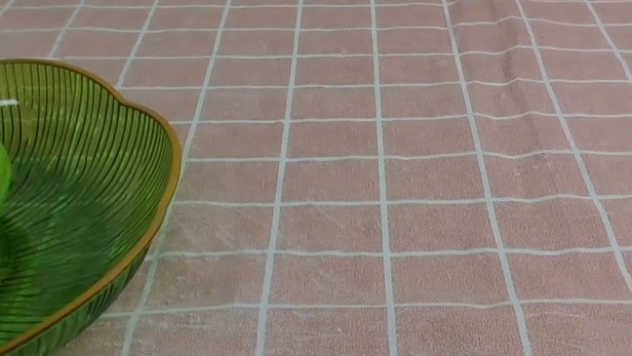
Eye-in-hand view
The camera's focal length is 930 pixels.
The surface at x=123, y=291 closer than 0.8 m to the lens? Return a boolean.
True
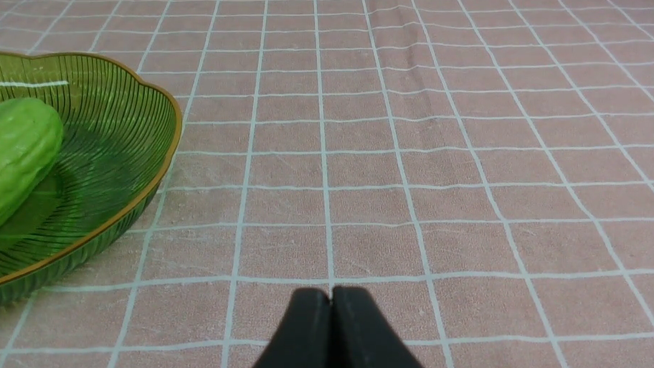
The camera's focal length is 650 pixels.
The surface at x=384, y=343 closer than 0.2 m to the lens? Return a boolean.
True
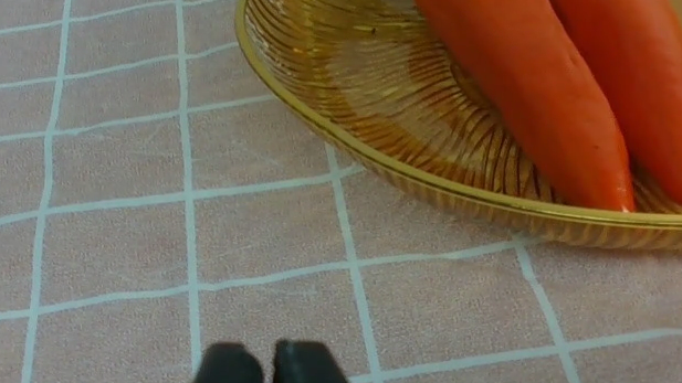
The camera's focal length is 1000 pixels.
The surface at x=148, y=200 closer than 0.7 m to the lens? Return a boolean.
True
